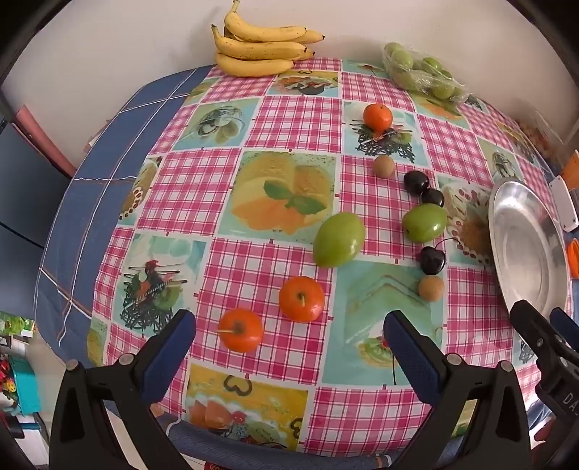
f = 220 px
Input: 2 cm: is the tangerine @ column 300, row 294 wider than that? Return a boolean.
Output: True
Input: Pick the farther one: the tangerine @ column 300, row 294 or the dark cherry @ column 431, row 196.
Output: dark cherry
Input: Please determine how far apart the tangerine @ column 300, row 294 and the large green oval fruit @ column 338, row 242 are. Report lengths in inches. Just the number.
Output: 2.1
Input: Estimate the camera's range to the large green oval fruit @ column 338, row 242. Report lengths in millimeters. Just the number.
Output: 178
